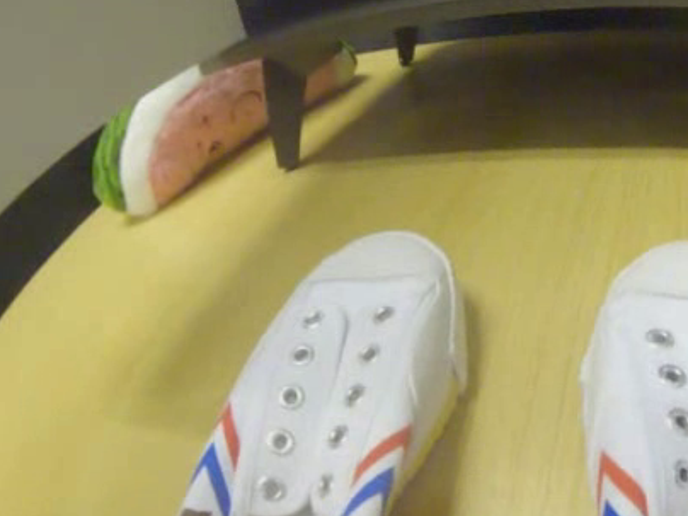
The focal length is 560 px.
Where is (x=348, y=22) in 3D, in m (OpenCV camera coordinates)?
(-0.014, -0.157, 0.313)

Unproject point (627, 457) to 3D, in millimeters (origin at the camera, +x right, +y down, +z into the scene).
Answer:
(72, 61, 123)

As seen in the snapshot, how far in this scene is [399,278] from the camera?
212 mm

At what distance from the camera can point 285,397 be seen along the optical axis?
187 millimetres

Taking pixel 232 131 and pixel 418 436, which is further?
pixel 232 131

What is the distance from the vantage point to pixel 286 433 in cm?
17.6

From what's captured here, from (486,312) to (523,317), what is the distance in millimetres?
18

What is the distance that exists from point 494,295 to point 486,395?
60mm

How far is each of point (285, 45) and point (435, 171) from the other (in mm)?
142

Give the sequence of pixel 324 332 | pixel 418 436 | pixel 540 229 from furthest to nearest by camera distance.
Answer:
1. pixel 540 229
2. pixel 324 332
3. pixel 418 436

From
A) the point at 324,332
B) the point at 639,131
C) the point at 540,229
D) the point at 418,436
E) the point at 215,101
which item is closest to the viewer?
the point at 418,436

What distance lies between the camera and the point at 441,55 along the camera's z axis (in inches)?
21.97

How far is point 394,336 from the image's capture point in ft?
0.621

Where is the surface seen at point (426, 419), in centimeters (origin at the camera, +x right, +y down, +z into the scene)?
(2.5, 5.9, 17.1)

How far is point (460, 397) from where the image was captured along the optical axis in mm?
205

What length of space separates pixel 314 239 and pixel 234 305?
2.64 inches

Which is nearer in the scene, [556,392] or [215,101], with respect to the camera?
[556,392]

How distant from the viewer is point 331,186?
1.296 ft

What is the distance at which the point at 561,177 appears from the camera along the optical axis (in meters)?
0.297

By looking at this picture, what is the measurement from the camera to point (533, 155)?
327 millimetres

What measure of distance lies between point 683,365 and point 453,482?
0.310ft

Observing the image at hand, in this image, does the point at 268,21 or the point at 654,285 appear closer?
the point at 654,285

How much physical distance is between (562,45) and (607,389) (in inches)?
18.36
